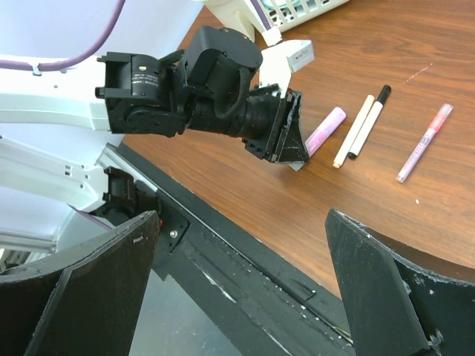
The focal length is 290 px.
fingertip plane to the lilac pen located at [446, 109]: 23.7 cm
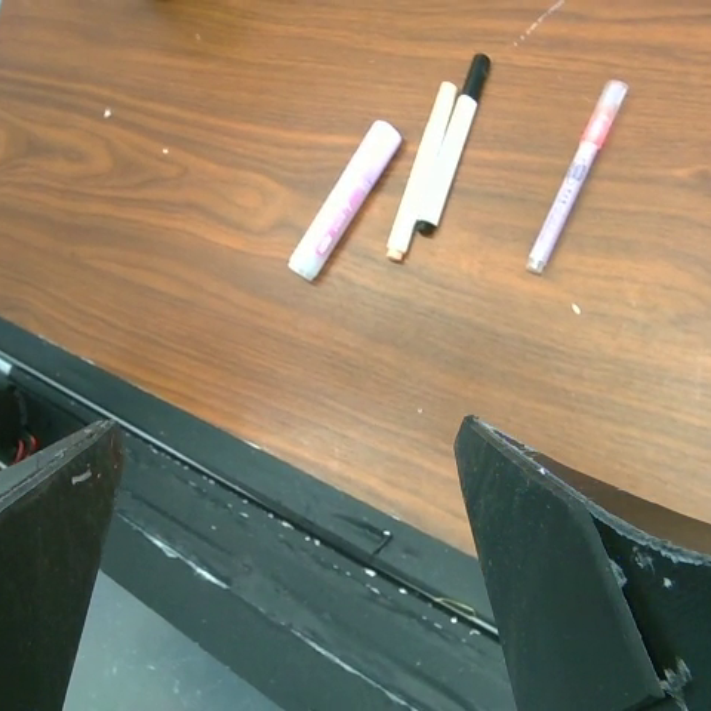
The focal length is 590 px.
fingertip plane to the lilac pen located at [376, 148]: 28.4 cm
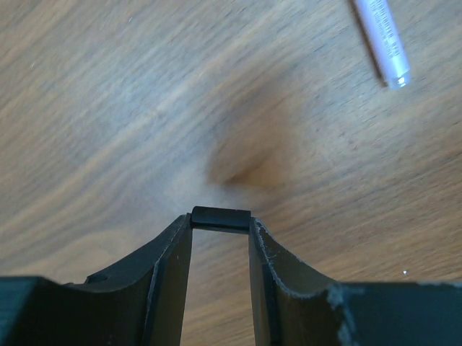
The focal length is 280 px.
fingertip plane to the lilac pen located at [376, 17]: 5.2 cm
